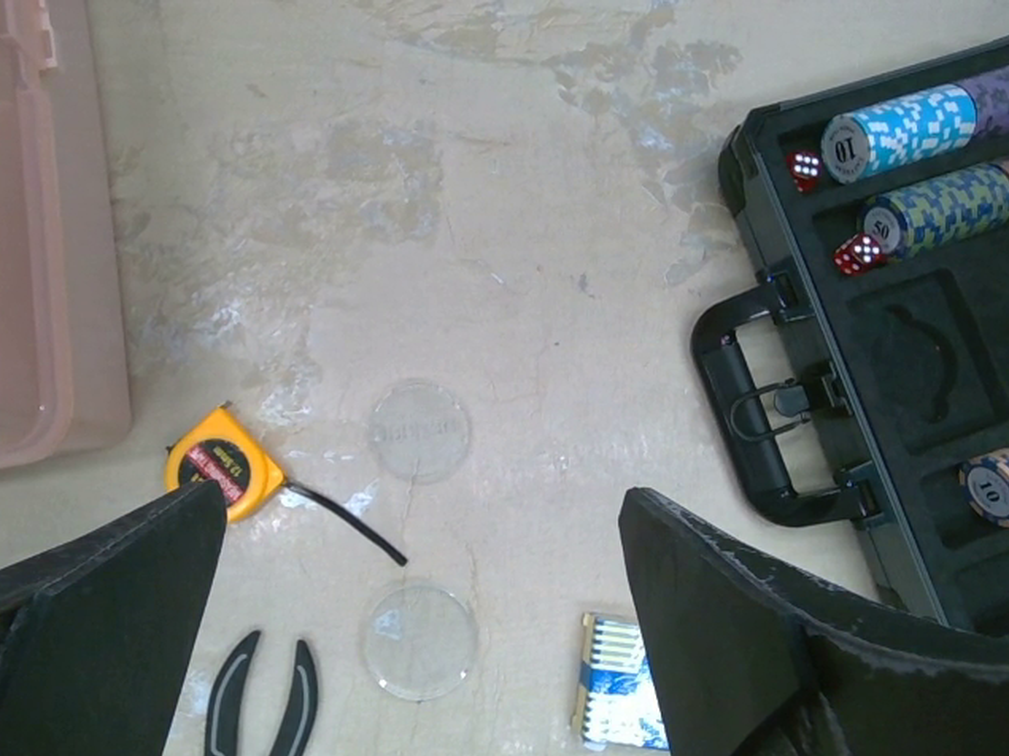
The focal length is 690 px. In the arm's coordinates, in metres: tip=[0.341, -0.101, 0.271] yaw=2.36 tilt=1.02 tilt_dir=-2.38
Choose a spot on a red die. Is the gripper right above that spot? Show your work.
Red die: pixel (860, 258)
Going straight down, the gripper lands at: (421, 505)
Offset right in the picture ≈ 0.248 m
Offset up in the picture ≈ 0.140 m
Picture right, in the arm's axes = (cos(yaw), sin(yaw)) = (cos(2.36), sin(2.36)) = (-0.710, 0.704)
Picture up, in the arm's axes = (-sin(yaw), cos(yaw)) = (-0.704, -0.710)
Move = offset right × picture right + offset up × picture up = 0.248 × (-0.710, 0.704) + 0.140 × (-0.704, -0.710) = (-0.275, 0.075) m
Target = tip + move = (0.341, -0.101) + (-0.275, 0.075) = (0.066, -0.026) m
Length of the move = √((-0.275)² + 0.075²) = 0.285 m
Lined up (within 0.02 m)? 0.285 ≥ 0.02, so no
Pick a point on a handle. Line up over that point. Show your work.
Handle: pixel (831, 504)
Going straight down, the gripper lands at: (421, 505)
Offset right in the picture ≈ 0.230 m
Offset up in the picture ≈ 0.001 m
Picture right, in the arm's axes = (cos(yaw), sin(yaw)) = (cos(2.36), sin(2.36)) = (-0.710, 0.704)
Picture up, in the arm's axes = (-sin(yaw), cos(yaw)) = (-0.704, -0.710)
Move = offset right × picture right + offset up × picture up = 0.230 × (-0.710, 0.704) + 0.001 × (-0.704, -0.710) = (-0.164, 0.161) m
Target = tip + move = (0.341, -0.101) + (-0.164, 0.161) = (0.177, 0.060) m
Length of the move = √((-0.164)² + 0.161²) = 0.230 m
Lined up before moving (within 0.02 m)? 0.230 ≥ 0.02, so no
